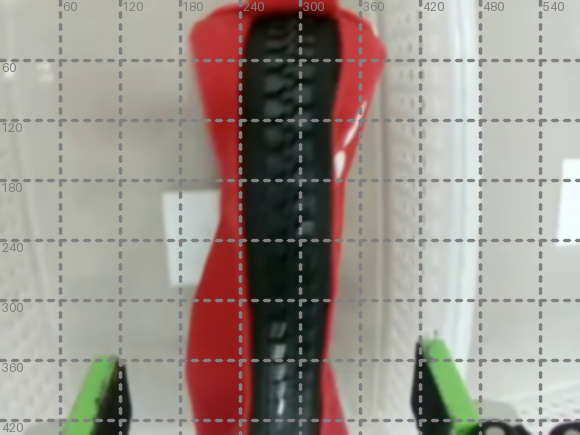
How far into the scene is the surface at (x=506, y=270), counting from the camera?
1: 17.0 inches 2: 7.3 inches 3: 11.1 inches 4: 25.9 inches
3
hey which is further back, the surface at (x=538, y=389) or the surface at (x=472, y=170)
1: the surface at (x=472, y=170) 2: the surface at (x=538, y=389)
2
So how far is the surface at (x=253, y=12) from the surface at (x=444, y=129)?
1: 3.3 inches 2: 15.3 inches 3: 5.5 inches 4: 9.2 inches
1
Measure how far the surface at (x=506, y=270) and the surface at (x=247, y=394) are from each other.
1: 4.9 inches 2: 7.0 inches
2
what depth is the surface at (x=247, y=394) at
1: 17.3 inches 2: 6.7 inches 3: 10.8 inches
2
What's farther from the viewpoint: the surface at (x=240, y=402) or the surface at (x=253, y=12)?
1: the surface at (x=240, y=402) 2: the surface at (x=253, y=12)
1
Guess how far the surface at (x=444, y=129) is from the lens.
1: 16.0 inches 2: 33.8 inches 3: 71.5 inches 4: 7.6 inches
4
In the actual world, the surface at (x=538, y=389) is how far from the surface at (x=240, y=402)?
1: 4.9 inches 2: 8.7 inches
2
